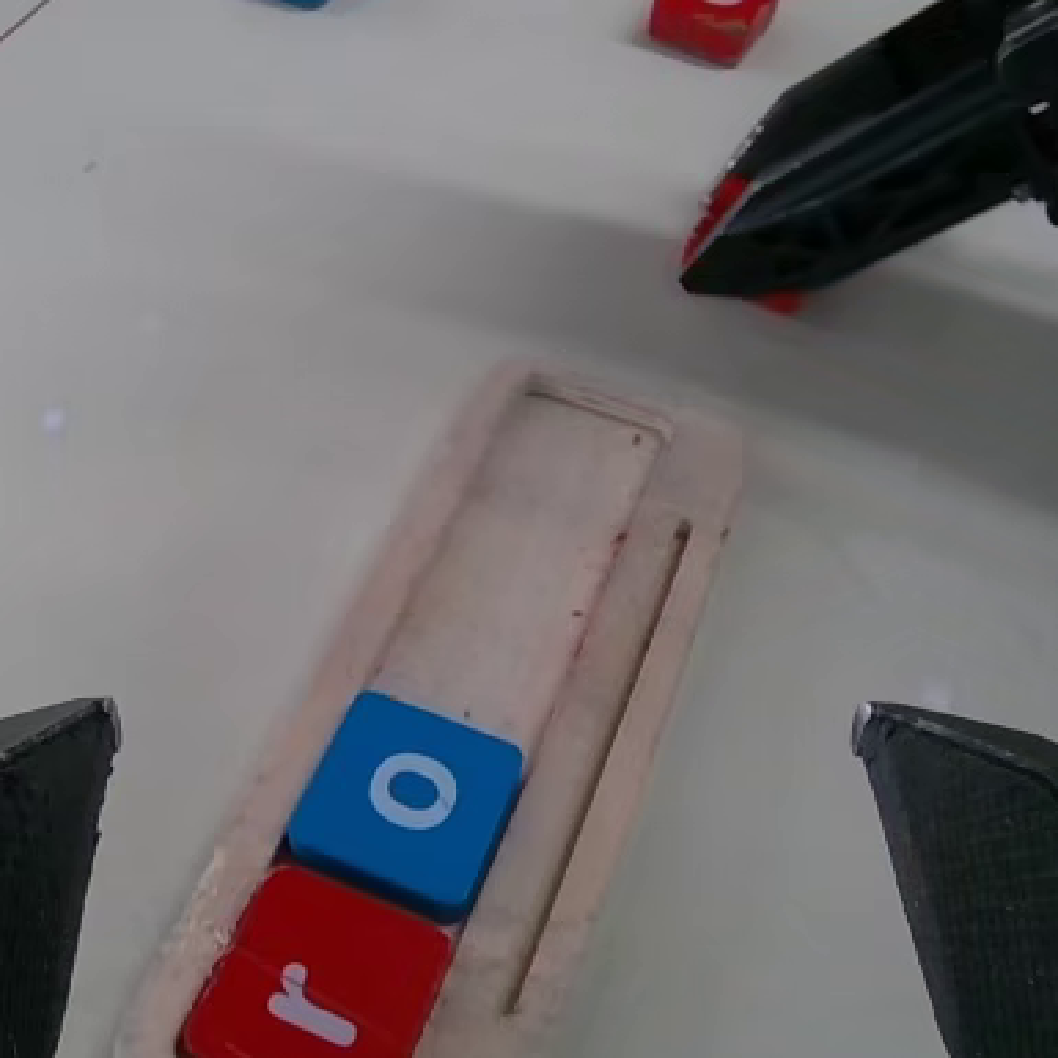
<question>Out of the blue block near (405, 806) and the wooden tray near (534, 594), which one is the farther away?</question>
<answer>The wooden tray</answer>
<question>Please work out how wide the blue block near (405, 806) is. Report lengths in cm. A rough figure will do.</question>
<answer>3 centimetres</answer>
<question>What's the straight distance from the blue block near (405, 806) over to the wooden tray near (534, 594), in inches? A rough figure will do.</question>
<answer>2 inches</answer>
